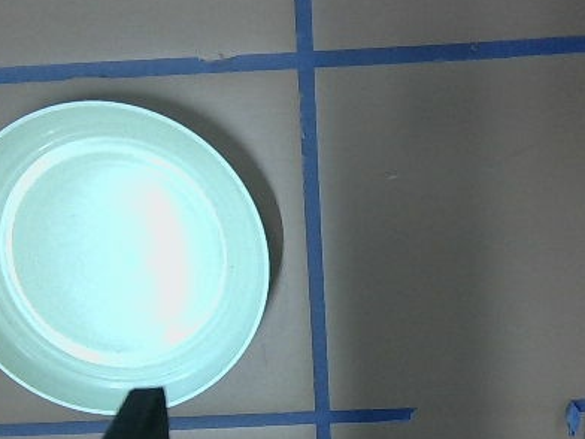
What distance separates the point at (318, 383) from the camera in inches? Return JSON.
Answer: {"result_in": 18.5}
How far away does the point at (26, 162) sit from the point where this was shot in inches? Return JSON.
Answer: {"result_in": 17.0}
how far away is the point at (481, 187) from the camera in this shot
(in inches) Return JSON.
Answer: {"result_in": 17.0}
